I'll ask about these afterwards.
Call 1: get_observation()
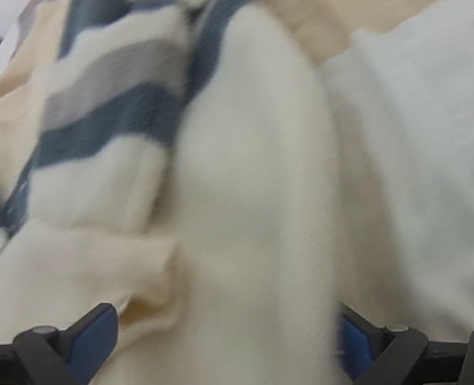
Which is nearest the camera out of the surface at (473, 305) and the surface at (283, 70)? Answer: surface at (473, 305)
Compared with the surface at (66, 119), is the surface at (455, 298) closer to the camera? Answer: yes
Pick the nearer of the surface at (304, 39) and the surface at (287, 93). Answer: surface at (287, 93)
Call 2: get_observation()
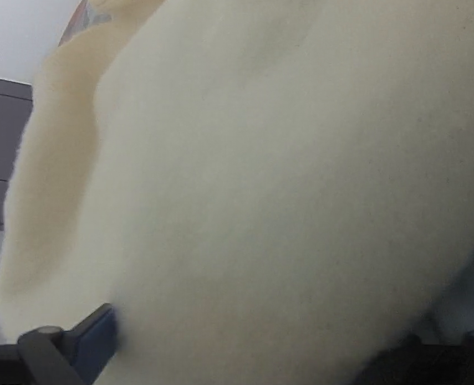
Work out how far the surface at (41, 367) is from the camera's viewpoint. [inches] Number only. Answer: 2.8
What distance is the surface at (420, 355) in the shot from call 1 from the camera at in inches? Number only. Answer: 3.1
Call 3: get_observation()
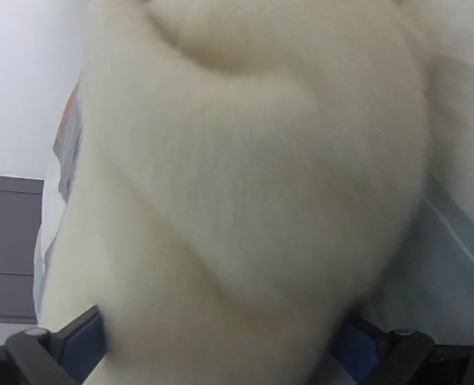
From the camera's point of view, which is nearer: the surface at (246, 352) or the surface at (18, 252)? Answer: surface at (246, 352)
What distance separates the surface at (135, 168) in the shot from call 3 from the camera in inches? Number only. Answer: 3.8
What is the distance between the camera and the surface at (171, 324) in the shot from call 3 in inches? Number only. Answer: 4.0
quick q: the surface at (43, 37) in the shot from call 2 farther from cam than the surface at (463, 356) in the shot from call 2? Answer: yes
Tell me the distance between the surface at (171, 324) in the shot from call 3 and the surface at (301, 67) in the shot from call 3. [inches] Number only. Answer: 2.8
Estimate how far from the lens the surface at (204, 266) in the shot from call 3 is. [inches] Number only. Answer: 3.9
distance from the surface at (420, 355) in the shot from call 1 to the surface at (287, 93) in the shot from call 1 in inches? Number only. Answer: 5.4
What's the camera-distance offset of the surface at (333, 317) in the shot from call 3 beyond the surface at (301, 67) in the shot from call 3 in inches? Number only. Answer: 0.8
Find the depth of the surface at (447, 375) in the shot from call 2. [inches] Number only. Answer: 3.1
